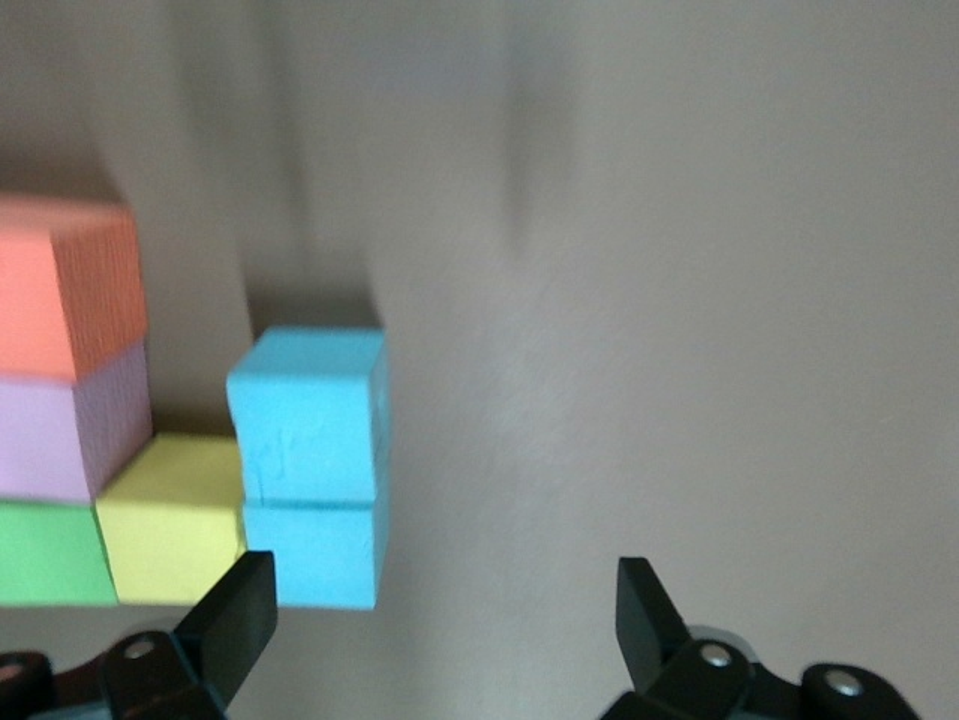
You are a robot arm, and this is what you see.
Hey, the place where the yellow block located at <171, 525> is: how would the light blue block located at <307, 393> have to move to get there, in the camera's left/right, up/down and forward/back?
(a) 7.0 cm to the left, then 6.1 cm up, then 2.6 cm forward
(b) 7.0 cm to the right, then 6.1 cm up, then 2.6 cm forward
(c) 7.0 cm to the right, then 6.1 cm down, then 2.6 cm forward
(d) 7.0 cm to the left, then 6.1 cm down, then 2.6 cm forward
d
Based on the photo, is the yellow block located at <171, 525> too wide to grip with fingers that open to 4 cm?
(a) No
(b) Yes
b
